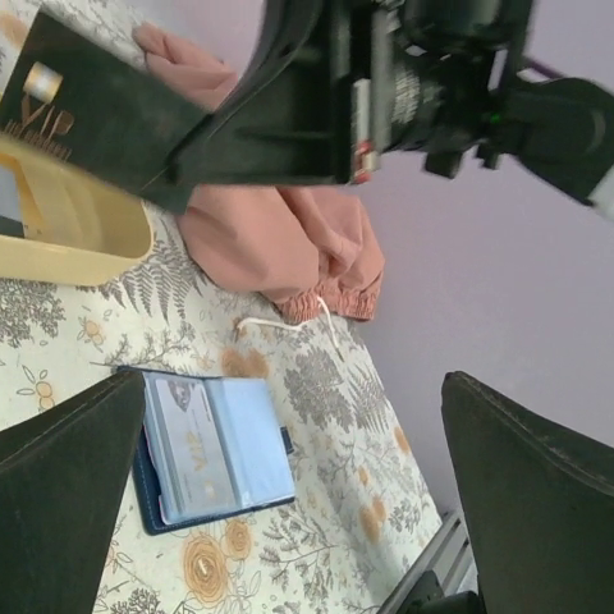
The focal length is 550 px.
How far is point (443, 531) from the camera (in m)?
0.731
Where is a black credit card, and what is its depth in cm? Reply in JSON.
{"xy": [86, 109], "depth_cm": 22.1}
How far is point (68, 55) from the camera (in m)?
0.211
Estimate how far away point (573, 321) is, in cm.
74.7
